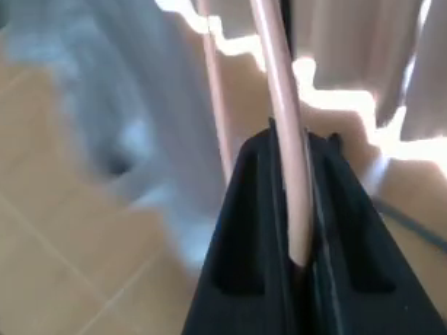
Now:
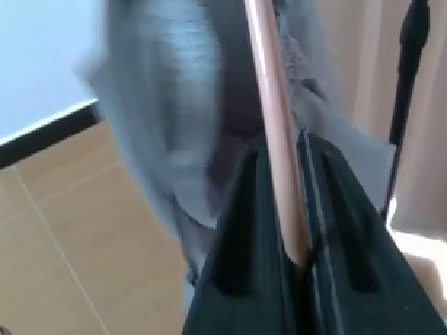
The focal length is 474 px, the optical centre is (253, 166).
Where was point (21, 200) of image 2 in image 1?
out of view
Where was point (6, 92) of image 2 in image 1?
out of view
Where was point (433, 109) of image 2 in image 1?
out of view
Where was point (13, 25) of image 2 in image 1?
out of view
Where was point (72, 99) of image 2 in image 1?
out of view
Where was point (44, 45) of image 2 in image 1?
out of view
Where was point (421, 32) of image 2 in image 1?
out of view
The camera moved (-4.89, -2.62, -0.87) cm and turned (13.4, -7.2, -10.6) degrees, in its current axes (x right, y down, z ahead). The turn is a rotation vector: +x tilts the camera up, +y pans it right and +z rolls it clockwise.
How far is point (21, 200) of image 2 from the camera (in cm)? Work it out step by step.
Same point in image 1: out of view, so can't triangulate
Estimated depth ~ 155.6 cm
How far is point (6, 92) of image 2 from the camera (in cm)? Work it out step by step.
Same point in image 1: out of view, so can't triangulate
Estimated depth ~ 164.4 cm
